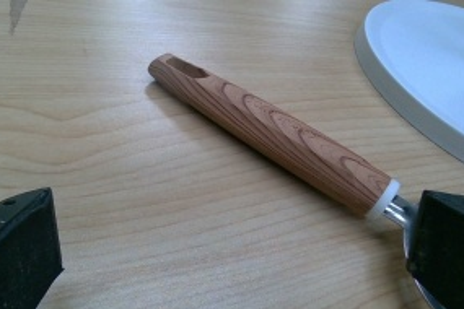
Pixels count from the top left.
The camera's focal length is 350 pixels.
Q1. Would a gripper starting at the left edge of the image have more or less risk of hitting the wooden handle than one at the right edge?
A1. less

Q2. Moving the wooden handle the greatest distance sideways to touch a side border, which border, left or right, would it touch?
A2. left

